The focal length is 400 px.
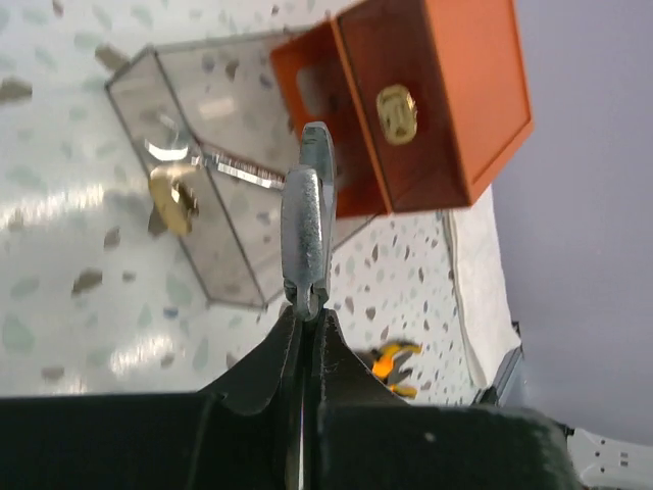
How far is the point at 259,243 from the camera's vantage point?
13.08 inches

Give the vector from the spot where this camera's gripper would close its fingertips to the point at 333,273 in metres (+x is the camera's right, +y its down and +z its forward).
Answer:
(0.008, 0.001, 0.255)

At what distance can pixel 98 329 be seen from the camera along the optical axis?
0.23 m

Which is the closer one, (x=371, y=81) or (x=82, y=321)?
(x=82, y=321)

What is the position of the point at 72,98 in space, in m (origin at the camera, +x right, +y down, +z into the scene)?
(-0.152, -0.087, 0.229)

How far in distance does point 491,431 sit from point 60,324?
251 mm

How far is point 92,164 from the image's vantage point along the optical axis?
235mm

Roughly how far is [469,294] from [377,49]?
0.46 m

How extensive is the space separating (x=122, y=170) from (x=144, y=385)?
0.450ft

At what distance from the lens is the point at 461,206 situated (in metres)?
0.31

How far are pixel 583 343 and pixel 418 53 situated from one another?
76.4 centimetres

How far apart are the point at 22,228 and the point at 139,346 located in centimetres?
9.5

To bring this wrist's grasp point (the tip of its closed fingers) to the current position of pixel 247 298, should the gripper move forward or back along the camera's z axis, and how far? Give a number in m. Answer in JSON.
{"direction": "forward", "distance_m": 0.114}

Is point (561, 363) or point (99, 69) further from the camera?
point (561, 363)

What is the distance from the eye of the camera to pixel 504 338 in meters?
0.73

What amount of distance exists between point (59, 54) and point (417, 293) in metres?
0.45

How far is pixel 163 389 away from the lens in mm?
264

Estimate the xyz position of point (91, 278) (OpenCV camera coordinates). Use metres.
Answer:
(-0.143, 0.018, 0.233)

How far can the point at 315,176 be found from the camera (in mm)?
110

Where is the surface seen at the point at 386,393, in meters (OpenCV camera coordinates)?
(0.010, 0.027, 0.073)

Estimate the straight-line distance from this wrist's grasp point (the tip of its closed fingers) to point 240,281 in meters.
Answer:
0.12

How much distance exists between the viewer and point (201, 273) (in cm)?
28.7

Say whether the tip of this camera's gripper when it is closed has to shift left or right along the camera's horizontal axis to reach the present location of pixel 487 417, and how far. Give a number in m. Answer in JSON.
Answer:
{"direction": "right", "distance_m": 0.021}

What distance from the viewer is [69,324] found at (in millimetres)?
223

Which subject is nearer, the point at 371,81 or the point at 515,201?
the point at 371,81

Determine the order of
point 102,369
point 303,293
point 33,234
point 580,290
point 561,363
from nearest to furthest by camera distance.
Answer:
1. point 303,293
2. point 33,234
3. point 102,369
4. point 580,290
5. point 561,363

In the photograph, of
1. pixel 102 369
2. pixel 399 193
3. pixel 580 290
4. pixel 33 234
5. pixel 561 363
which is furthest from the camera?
pixel 561 363
